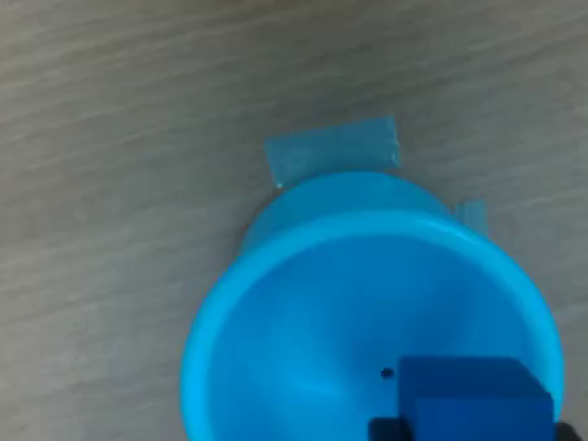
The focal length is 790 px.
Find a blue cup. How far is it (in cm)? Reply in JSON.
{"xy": [355, 275], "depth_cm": 27.3}
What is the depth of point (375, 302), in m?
0.276
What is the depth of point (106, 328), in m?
0.283
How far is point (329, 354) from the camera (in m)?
0.282
